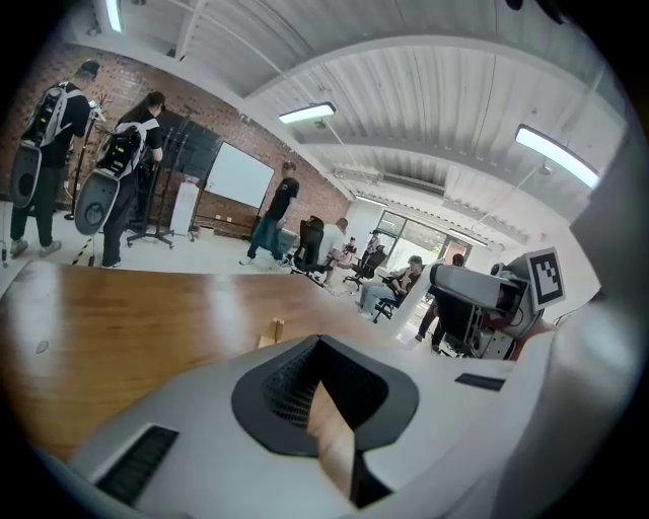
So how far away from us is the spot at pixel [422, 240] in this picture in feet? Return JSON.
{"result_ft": 13.8}

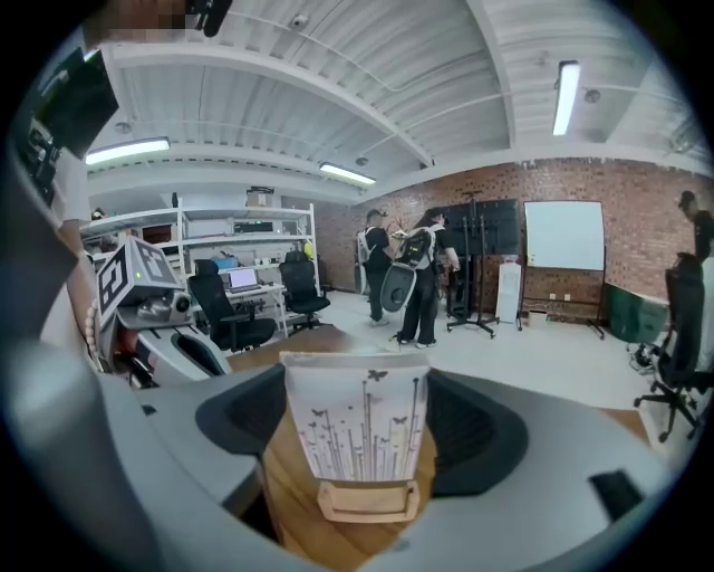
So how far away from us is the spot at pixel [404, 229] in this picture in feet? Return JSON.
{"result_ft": 10.5}

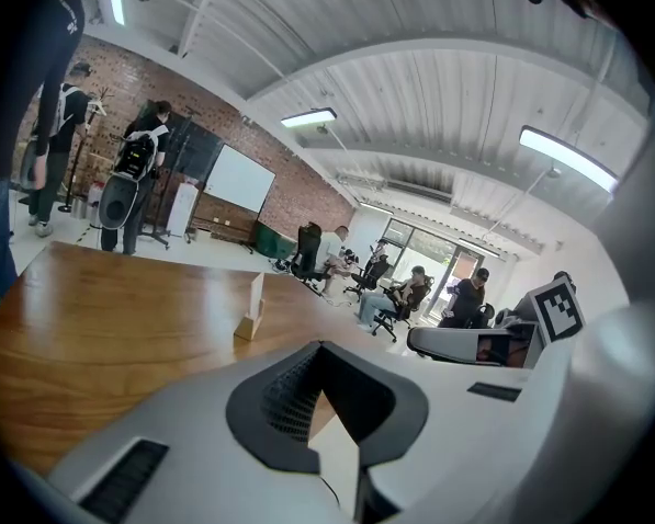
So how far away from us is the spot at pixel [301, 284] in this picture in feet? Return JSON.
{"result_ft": 2.8}

